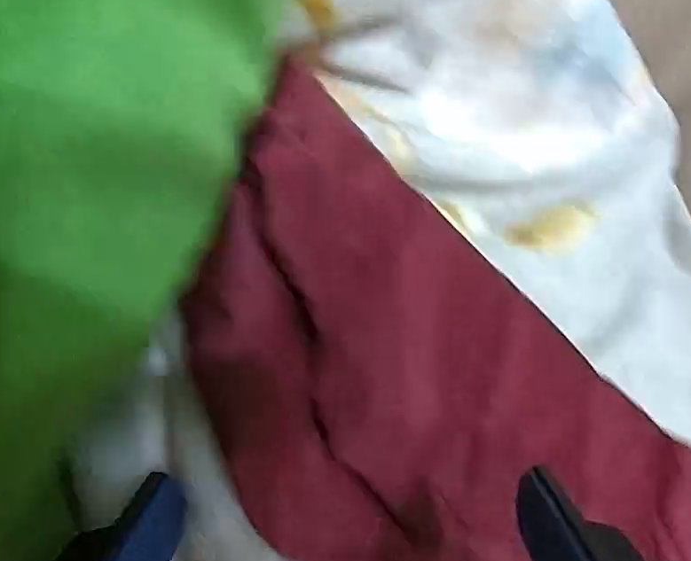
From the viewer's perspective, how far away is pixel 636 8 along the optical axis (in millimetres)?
385

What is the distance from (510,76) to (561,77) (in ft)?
0.135

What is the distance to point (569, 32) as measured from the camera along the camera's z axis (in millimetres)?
232

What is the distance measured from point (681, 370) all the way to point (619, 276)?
0.261 feet

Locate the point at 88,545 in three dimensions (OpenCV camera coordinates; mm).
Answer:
(-44, 44, 78)

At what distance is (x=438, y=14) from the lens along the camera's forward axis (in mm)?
190

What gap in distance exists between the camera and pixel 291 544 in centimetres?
12.9

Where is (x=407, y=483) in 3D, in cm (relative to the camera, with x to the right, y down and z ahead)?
(1.8, 5.7, 14.7)

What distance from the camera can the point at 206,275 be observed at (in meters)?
0.142

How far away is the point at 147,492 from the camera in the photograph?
9.7 cm

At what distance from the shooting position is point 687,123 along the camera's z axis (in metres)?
0.382

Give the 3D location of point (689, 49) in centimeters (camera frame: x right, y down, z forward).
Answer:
(28.5, -20.1, 36.0)

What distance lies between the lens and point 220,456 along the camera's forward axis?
13.3 centimetres

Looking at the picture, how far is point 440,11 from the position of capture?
19.0cm

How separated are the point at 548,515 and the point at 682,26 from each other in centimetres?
44.6

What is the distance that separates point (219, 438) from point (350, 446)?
0.036 metres
